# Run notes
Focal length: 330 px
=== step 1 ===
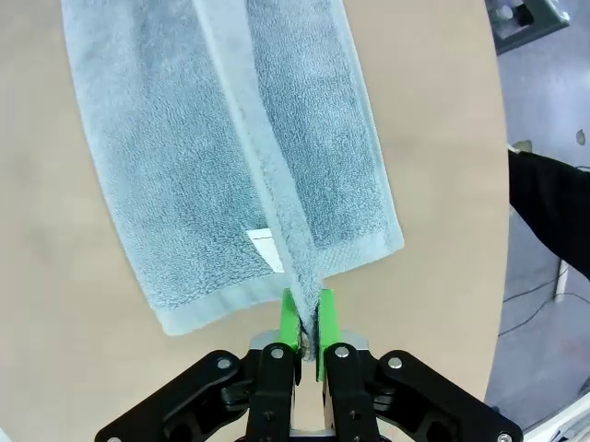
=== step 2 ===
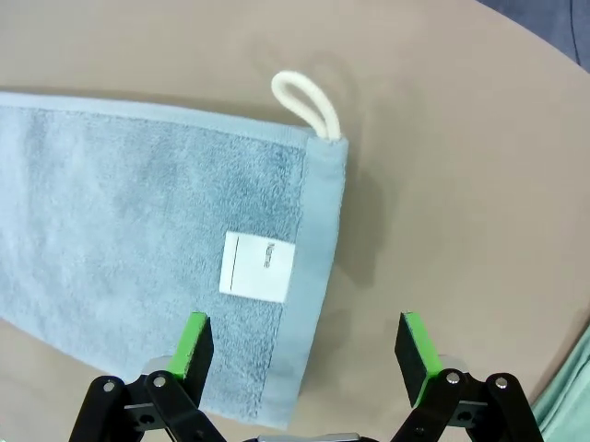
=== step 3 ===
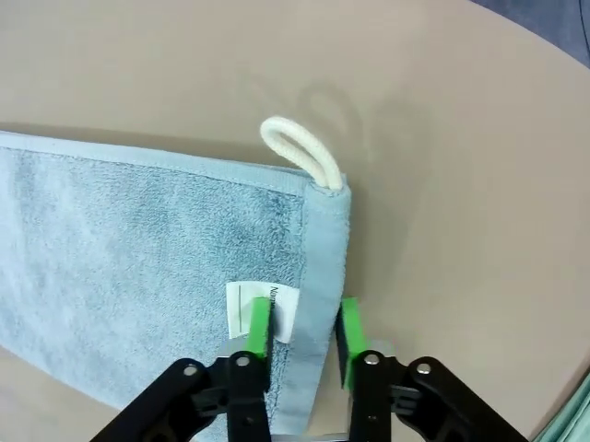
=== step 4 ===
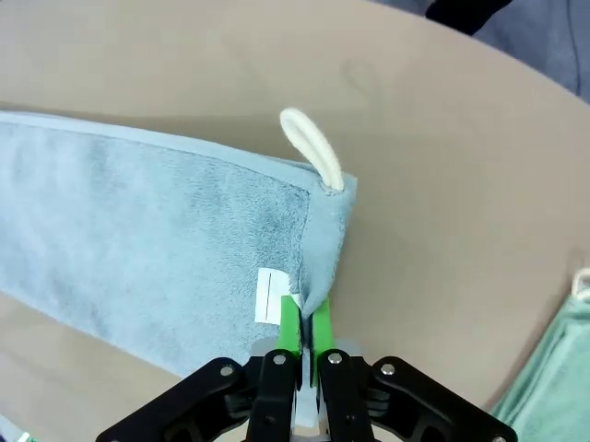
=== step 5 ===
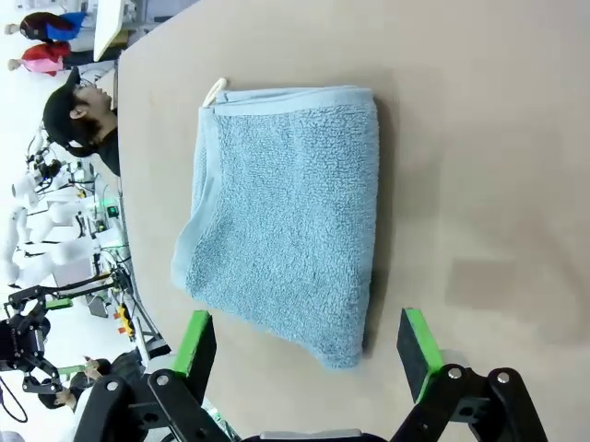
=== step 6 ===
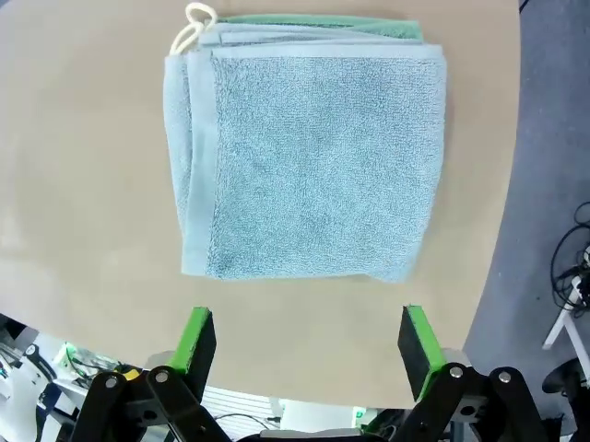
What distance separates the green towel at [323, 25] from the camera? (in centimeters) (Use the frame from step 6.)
Maybe 20.7 cm.
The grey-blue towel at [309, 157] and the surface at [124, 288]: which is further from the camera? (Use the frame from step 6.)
The surface at [124, 288] is farther.
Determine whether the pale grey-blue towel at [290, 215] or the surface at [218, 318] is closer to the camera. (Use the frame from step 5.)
Closer: the pale grey-blue towel at [290, 215]
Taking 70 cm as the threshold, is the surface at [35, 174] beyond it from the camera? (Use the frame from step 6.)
Nope.
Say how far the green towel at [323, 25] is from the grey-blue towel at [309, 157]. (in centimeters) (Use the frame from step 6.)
9.8 cm
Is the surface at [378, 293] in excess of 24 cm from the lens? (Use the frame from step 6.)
Yep.
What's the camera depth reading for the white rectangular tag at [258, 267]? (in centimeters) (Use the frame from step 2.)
About 16.6 cm from the camera.
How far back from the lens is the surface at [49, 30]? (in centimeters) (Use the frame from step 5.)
237.7 cm from the camera.
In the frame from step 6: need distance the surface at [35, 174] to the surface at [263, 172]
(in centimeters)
approx 33.2 cm
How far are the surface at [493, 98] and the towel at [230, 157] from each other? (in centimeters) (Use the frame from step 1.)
Roughly 18.1 cm in a straight line.
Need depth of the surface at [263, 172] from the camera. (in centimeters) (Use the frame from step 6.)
22.7 cm or so.
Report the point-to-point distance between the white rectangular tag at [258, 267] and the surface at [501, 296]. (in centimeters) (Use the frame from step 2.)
It's about 13.7 cm.
